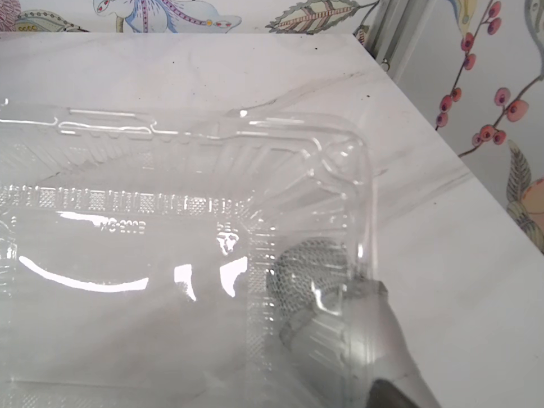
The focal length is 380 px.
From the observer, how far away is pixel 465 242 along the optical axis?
0.287 m

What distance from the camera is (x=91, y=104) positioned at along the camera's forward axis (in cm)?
30.3

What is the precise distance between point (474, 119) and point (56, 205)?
400 millimetres

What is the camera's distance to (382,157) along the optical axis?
0.340 metres

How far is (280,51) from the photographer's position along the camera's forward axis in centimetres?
45.0

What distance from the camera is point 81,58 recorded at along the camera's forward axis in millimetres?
344

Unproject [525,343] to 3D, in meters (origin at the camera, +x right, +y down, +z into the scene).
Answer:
(0.126, 0.068, 0.240)

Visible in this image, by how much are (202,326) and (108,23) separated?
1.153ft

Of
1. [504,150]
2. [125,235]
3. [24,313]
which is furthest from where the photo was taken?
[504,150]

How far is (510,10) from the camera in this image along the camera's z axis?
40.7 centimetres

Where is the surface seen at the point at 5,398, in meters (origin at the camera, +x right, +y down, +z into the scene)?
(-0.118, 0.082, 0.145)

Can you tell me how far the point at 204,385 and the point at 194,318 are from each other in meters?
0.033

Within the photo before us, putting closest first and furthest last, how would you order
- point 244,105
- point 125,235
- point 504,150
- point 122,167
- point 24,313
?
1. point 24,313
2. point 125,235
3. point 122,167
4. point 244,105
5. point 504,150

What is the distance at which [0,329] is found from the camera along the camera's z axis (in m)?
0.164

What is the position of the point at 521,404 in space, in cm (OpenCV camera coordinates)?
(11.0, 8.6, 21.3)

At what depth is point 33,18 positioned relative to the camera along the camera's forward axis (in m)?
0.365

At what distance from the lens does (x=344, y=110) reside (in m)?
0.382

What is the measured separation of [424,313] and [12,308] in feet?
0.734

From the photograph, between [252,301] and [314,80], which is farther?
[314,80]

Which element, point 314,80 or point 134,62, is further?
point 314,80

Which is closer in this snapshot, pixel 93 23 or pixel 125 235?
pixel 125 235

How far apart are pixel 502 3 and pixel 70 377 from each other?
461 mm

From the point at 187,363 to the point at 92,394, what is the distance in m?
0.046
